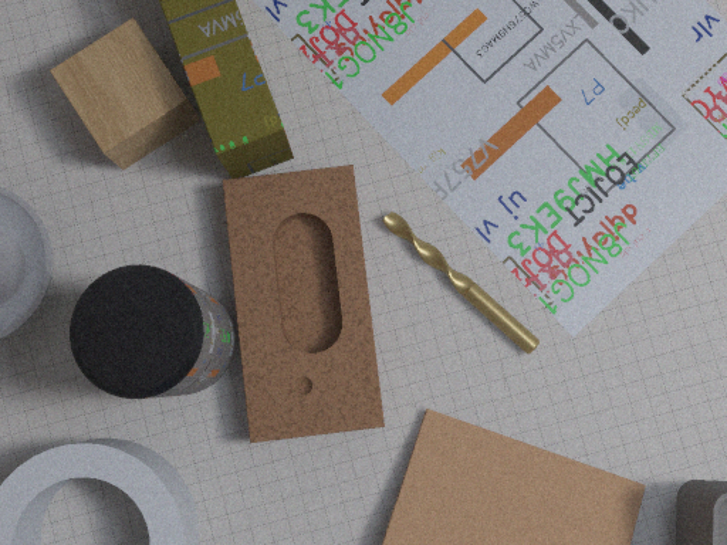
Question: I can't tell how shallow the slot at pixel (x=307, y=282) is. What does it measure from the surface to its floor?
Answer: 16 mm

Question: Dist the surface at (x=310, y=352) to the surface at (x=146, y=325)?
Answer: 134 mm

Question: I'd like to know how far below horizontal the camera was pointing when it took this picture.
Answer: 84 degrees

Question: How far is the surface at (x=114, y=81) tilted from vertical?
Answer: 90 degrees

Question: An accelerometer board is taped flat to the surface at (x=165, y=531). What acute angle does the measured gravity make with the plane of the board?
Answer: 90 degrees

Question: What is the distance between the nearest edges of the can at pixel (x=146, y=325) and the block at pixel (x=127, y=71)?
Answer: 80 mm

